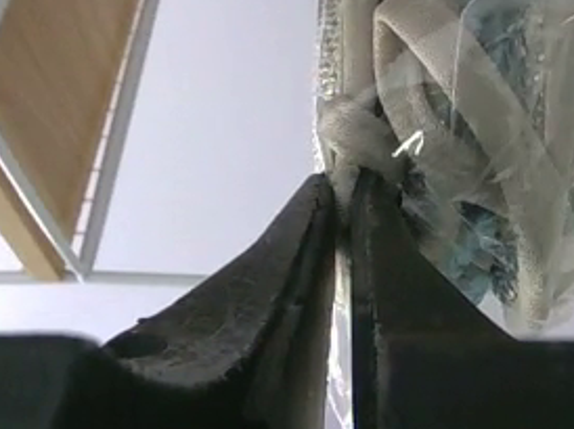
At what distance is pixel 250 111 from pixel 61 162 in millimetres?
244

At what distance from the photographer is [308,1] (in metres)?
0.411

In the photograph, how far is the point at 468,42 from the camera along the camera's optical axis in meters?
0.135

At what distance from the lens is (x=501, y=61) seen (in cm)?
13.7

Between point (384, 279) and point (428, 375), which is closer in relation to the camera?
point (428, 375)

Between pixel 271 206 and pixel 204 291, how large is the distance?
48.3cm

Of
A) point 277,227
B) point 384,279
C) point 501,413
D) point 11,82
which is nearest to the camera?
point 501,413

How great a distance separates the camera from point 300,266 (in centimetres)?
10.3

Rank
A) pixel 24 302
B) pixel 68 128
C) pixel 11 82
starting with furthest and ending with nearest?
pixel 24 302, pixel 68 128, pixel 11 82

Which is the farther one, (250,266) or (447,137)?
(447,137)

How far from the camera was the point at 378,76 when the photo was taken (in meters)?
0.137

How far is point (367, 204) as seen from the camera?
0.427ft

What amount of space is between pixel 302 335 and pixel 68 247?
0.174 m

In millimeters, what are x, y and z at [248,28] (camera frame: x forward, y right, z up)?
(431, -20, 99)

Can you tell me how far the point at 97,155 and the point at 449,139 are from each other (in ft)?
0.569

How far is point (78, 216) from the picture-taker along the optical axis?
0.272 m

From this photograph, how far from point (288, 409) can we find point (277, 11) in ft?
1.196

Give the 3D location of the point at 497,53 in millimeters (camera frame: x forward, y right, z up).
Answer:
(137, 36, 28)

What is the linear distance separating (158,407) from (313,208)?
3.32 inches

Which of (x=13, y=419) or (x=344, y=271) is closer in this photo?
(x=13, y=419)

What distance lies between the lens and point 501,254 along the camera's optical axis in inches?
6.02

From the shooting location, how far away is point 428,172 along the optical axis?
141mm

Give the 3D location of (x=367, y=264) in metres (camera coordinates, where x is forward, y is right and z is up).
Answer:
(0.102, 0.010, -0.006)
